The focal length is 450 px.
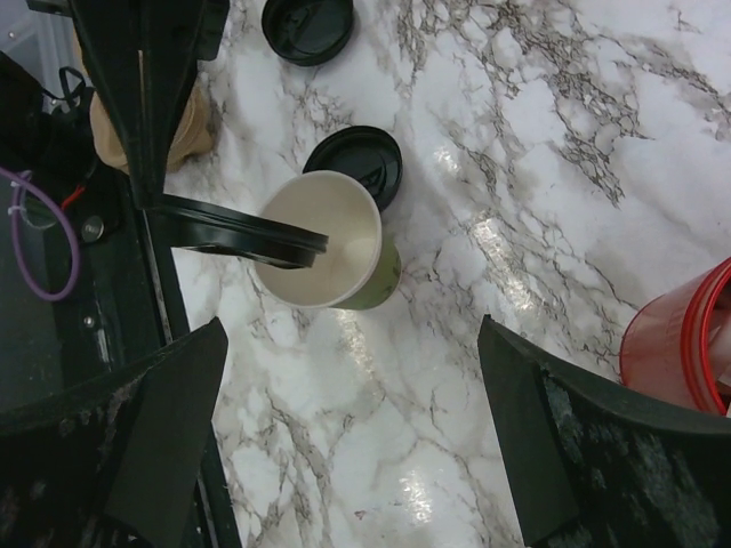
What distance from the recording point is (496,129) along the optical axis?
0.370 meters

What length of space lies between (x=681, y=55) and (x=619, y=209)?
0.129 m

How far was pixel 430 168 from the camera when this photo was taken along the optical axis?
382mm

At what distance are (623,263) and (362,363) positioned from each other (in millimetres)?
209

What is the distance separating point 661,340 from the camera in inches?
8.50

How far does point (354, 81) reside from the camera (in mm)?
424

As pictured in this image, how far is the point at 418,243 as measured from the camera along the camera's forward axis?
37.1 centimetres

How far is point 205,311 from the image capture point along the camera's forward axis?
42.6cm

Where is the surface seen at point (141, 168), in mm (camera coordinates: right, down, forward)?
(-99, -47, 194)

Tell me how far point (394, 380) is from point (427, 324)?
0.051 metres

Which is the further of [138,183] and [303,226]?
[303,226]

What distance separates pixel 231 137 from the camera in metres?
0.458

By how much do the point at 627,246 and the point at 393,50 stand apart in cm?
26.8

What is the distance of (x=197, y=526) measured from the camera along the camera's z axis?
0.384 metres

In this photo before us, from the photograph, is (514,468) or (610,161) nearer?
(514,468)

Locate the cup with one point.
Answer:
(332, 244)

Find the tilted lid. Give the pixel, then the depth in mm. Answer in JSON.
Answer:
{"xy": [234, 228], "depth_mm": 193}

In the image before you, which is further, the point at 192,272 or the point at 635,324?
the point at 192,272

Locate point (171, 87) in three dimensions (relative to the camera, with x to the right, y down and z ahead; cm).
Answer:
(-7.9, -7.6, 17.8)
